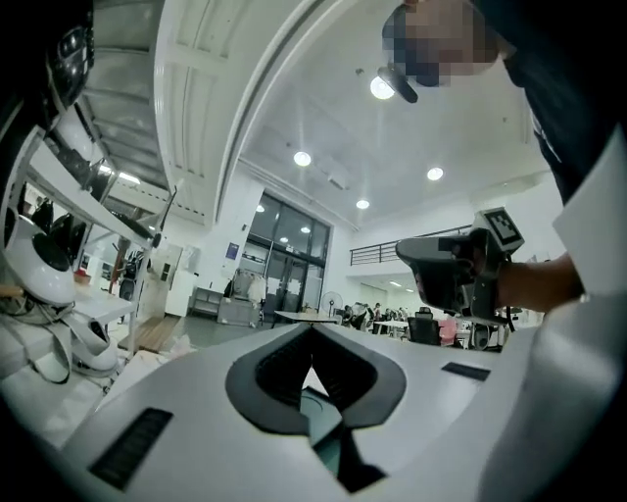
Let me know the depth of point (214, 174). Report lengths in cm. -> 168.0 cm
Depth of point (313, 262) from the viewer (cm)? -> 619.1 cm
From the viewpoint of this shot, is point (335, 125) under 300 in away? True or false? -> True
